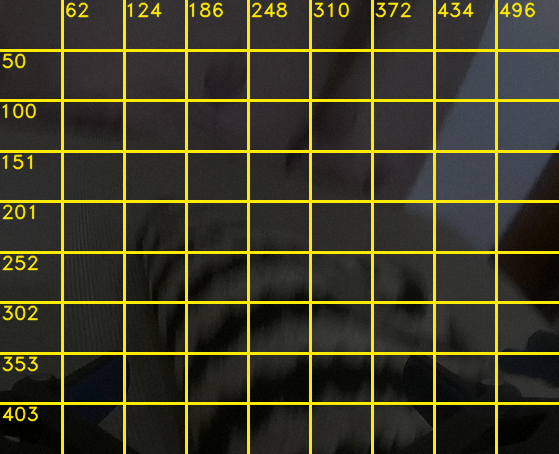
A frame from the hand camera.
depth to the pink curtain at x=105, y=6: 0.356m.
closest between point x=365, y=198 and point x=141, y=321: Point x=141, y=321.
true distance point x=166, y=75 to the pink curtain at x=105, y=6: 0.112m.
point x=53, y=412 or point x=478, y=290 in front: Point x=53, y=412.
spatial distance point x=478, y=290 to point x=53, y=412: 0.583m.
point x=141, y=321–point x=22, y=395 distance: 0.170m.
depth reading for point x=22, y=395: 0.077m.
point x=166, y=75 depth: 0.443m.
